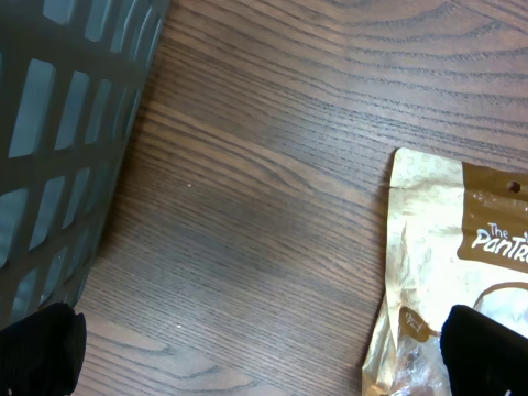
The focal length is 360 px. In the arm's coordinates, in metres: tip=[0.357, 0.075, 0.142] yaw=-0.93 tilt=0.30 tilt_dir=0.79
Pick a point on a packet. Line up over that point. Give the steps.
Packet: pixel (495, 230)
Going straight down, the gripper lands at: (259, 212)
Gap right in the picture ≈ 0.152 m
Gap up in the picture ≈ -0.007 m
Picture right, in the arm's axes = (cos(yaw), sin(yaw)) = (cos(-0.93), sin(-0.93)) = (0.598, -0.802)
Picture up, in the arm's axes = (-sin(yaw), cos(yaw)) = (0.802, 0.598)
Move = gap right × picture right + gap up × picture up = 0.152 × (0.598, -0.802) + (-0.007) × (0.802, 0.598) = (0.085, -0.126) m
New position = tip + move = (0.357, 0.075) + (0.085, -0.126) = (0.442, -0.051) m
Length of the move = √(0.085² + (-0.126)²) = 0.152 m
Lined up before moving (within 0.02 m)? 0.152 ≥ 0.02, so no
